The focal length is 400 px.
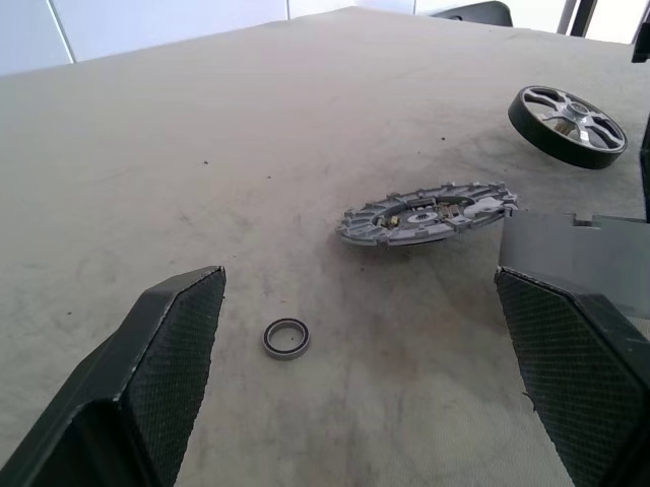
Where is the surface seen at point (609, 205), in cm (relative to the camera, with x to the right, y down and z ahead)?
(17.6, -2.7, 24.1)

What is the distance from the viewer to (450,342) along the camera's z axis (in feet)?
0.533

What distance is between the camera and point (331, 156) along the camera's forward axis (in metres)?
0.295

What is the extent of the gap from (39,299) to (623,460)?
8.88 inches

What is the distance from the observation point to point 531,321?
87 mm

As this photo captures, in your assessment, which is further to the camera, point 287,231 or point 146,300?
point 287,231

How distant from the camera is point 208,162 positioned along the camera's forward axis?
0.298 meters

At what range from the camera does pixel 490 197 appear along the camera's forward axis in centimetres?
20.4

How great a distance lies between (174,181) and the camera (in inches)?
10.95

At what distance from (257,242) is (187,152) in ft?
0.442

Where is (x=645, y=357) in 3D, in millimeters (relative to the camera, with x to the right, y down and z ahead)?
(50, 17, 61)

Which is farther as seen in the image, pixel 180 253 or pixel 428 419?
pixel 180 253

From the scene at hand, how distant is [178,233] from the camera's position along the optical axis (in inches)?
9.12

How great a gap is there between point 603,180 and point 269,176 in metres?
0.225

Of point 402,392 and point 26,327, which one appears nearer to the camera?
point 402,392

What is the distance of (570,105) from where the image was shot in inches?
10.86

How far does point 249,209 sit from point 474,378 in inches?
6.23

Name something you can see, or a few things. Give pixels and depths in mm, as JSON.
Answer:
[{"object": "black spoked rotor", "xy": [566, 125], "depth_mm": 268}, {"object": "ribbed grey lid", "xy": [426, 213], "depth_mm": 208}]
